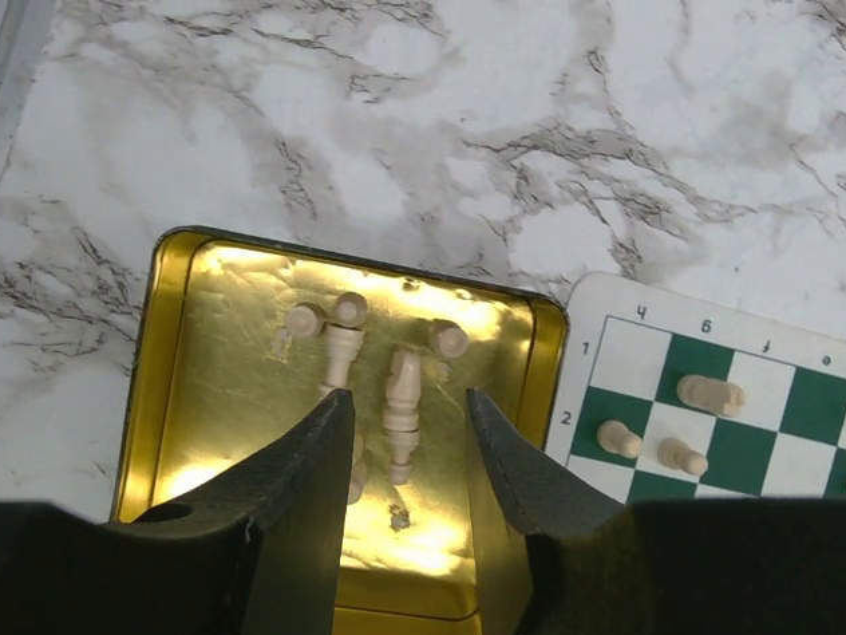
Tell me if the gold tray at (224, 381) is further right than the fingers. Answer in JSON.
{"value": false}

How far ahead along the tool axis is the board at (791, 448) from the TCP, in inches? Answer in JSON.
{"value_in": 2.7}

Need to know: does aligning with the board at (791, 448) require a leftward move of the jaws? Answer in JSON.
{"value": false}

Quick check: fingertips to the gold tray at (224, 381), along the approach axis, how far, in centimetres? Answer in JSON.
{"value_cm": 7.9}

